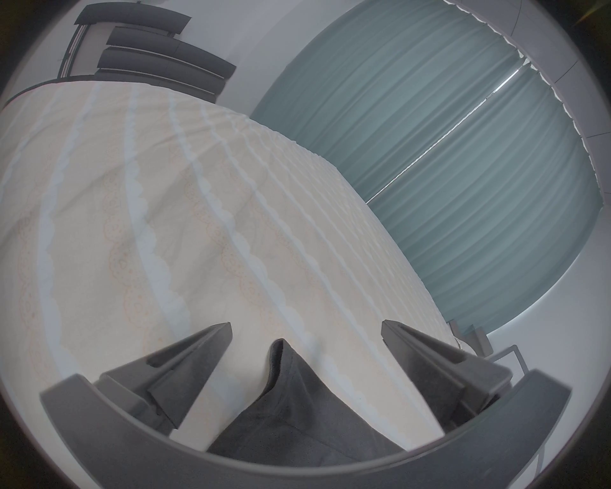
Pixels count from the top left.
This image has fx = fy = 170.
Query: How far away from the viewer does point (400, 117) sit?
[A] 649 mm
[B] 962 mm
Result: [B]
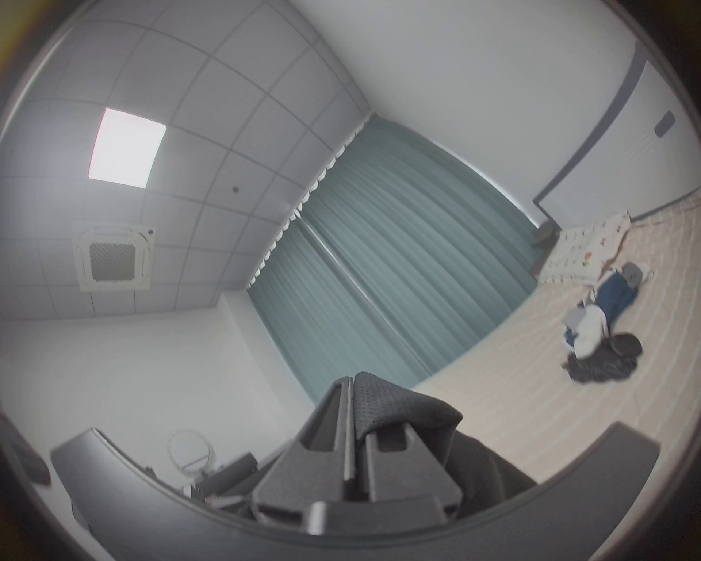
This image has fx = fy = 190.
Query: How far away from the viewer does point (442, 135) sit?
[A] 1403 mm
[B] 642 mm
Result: [A]
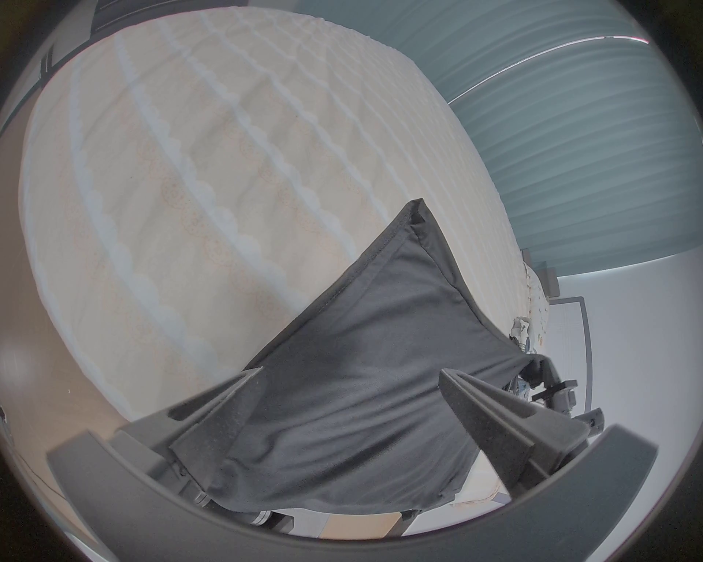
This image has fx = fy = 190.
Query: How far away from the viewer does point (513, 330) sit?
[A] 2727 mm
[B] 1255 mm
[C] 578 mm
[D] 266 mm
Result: [C]
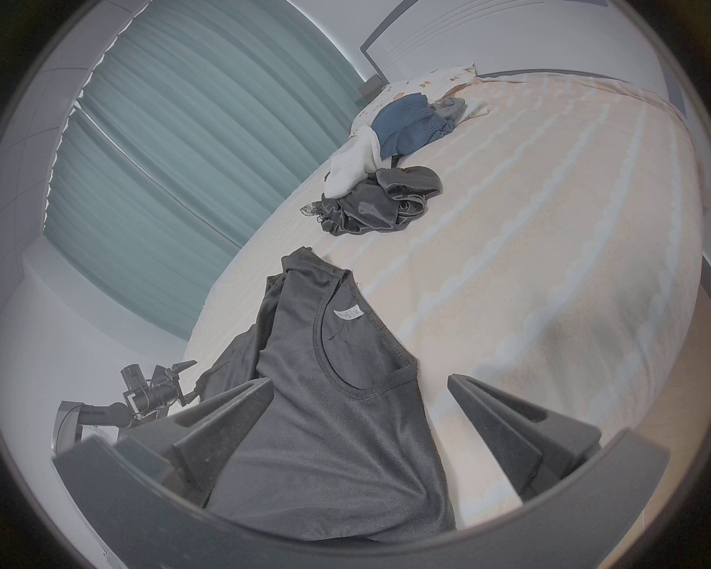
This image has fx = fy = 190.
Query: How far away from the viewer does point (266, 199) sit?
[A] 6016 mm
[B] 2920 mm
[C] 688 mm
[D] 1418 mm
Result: [D]
